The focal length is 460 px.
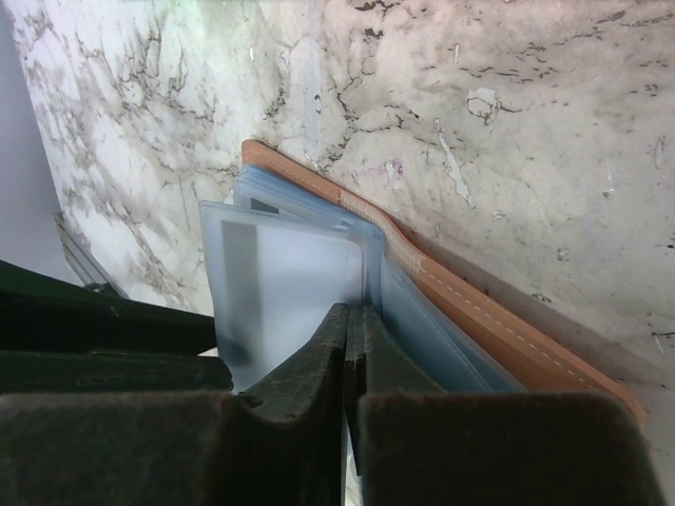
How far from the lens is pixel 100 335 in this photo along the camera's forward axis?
0.16 m

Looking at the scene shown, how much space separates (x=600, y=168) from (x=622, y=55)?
2.0 centimetres

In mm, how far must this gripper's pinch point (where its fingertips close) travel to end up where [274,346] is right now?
35

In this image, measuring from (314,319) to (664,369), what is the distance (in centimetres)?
9.9

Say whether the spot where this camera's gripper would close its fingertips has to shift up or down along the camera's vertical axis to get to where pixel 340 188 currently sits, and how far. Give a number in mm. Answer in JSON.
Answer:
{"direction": "up", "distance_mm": 40}

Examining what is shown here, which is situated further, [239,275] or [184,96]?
[184,96]

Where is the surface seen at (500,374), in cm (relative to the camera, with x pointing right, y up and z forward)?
(3.7, -2.8, 10.1)

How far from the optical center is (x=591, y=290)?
9.2 centimetres

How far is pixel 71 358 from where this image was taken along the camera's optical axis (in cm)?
14.0

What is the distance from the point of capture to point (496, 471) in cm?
3.0

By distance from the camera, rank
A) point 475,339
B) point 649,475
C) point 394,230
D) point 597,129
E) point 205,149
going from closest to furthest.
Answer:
point 649,475 → point 597,129 → point 475,339 → point 394,230 → point 205,149

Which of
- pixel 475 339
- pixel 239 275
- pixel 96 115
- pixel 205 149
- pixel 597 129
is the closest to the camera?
pixel 597 129

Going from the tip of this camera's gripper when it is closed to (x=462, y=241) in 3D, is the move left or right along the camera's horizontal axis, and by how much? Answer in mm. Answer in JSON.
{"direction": "right", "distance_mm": 26}

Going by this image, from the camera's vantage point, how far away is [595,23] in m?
0.08

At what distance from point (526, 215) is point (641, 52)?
0.04m

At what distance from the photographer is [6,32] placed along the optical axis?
0.52 metres

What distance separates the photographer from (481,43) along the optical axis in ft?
0.32

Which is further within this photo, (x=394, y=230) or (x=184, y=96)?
(x=184, y=96)

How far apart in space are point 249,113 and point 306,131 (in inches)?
1.43

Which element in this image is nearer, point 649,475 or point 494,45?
point 649,475

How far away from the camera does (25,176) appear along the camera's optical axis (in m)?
0.58

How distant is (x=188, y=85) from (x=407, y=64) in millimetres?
134

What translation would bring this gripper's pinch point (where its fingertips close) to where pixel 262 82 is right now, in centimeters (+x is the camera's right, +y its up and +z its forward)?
(-3.3, 8.0, 1.7)

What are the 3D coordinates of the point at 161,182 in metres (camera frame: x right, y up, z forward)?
(-0.102, 0.041, 0.278)

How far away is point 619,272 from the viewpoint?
86mm

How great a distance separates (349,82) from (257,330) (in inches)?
3.57

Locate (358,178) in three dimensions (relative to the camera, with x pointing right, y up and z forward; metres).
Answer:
(0.007, 0.023, 0.141)
